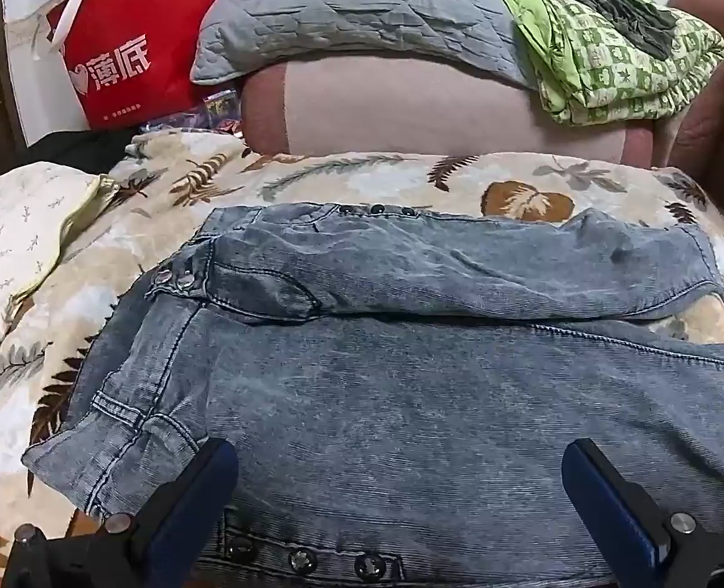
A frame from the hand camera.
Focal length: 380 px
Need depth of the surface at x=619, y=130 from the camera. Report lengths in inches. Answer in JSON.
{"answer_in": 21.4}
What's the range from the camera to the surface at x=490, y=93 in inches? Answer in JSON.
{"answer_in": 21.8}
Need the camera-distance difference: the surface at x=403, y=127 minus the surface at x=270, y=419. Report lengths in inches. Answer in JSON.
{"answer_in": 15.5}
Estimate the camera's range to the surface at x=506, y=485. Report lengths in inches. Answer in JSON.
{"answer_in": 6.9}
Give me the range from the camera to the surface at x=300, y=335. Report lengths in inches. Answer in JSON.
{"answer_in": 10.6}
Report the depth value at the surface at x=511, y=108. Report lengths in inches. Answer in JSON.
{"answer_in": 22.0}
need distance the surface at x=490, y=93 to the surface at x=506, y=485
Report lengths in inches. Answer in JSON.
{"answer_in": 23.5}
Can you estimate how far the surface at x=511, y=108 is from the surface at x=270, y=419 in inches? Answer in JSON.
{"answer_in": 23.9}
